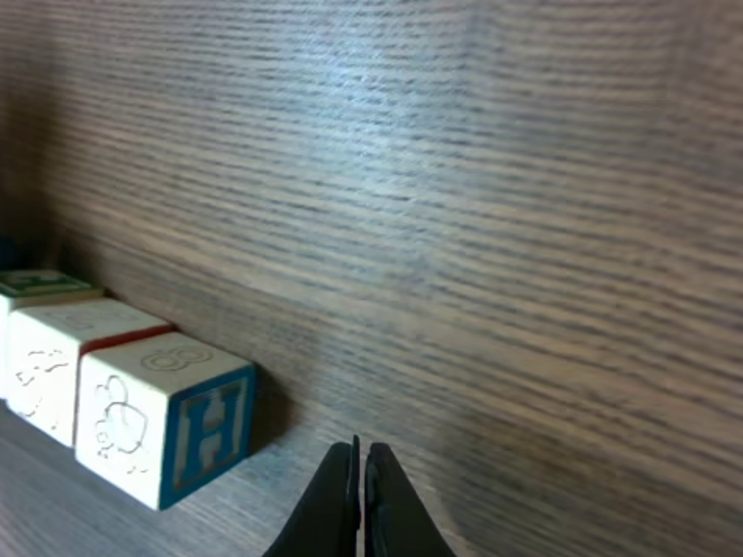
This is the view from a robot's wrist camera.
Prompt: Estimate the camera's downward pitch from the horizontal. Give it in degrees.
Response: ~63 degrees.

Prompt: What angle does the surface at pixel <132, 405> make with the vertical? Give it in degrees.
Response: ~88 degrees.

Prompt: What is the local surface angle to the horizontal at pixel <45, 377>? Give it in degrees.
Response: ~0 degrees.

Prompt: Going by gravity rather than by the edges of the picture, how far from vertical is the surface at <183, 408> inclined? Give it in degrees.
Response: ~3 degrees.

